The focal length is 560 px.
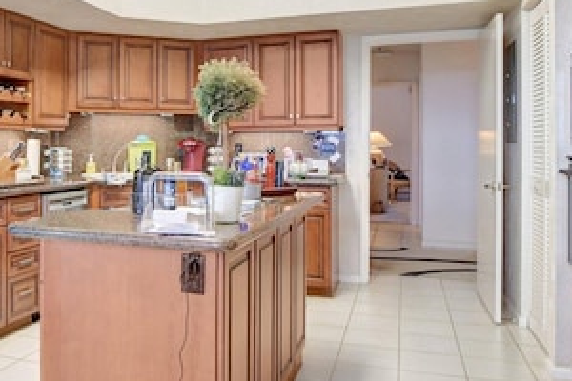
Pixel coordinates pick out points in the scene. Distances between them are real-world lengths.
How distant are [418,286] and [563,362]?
199 cm

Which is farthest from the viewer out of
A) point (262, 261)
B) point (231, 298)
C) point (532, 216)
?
point (532, 216)

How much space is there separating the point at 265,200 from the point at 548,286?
168cm

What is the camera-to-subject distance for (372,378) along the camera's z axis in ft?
10.8

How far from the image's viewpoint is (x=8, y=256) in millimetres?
3365

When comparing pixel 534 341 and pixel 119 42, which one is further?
pixel 119 42

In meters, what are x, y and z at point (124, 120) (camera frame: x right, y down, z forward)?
(-1.58, -0.67, 5.29)

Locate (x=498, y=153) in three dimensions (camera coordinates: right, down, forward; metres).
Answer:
(1.38, -0.27, 4.10)

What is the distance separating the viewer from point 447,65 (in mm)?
7484

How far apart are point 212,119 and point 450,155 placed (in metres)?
5.66

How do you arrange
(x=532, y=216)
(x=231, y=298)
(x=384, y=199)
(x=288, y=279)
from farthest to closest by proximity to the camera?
(x=384, y=199) > (x=532, y=216) > (x=288, y=279) > (x=231, y=298)

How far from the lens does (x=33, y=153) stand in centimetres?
420

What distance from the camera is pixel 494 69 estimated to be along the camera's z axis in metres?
4.22

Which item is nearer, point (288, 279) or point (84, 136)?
point (288, 279)

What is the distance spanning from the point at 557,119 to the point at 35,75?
11.5 ft

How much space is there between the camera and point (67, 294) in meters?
1.98

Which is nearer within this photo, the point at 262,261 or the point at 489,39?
the point at 262,261

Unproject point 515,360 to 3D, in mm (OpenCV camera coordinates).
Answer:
(1263, 946, 3671)

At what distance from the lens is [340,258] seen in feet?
18.0

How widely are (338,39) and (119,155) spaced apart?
2.30 m

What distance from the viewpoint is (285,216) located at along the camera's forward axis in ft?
8.02

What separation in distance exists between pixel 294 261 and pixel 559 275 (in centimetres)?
140

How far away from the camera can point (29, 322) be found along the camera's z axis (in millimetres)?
3773
